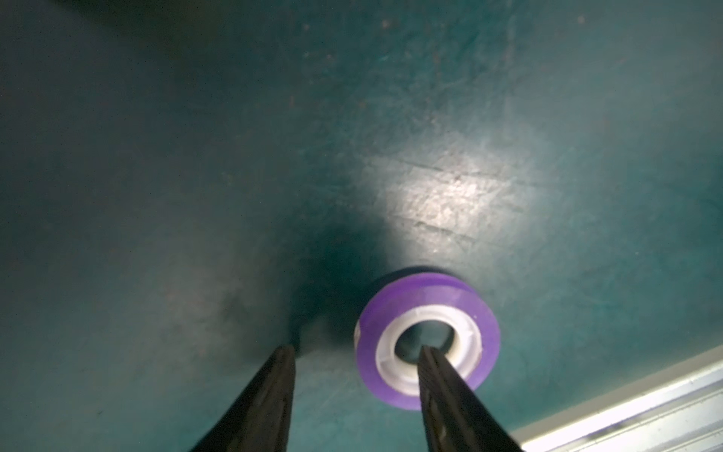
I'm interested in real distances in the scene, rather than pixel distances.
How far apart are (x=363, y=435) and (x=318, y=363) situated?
45mm

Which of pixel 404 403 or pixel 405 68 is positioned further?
pixel 404 403

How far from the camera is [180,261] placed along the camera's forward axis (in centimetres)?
8.4

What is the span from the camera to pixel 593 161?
8.1 centimetres

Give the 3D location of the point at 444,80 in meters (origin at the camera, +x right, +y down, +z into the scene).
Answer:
(0.024, -0.037, 0.072)

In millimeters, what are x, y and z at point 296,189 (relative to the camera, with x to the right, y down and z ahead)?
(-20, -9, 79)

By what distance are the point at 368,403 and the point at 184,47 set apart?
0.440 feet

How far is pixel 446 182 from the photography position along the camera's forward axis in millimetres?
81

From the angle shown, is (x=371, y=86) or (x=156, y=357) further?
(x=156, y=357)

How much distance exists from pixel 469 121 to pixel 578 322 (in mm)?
91

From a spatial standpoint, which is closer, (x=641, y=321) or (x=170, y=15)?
(x=170, y=15)

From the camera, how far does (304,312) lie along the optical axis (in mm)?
93

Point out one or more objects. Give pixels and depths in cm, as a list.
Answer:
- purple tape roll [414,297]: 8.8 cm

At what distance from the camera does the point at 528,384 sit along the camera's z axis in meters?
0.111

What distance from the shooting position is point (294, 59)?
2.70 inches

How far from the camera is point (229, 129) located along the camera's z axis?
7.3cm

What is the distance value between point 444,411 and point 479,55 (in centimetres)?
9.7

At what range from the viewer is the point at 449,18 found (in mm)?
67
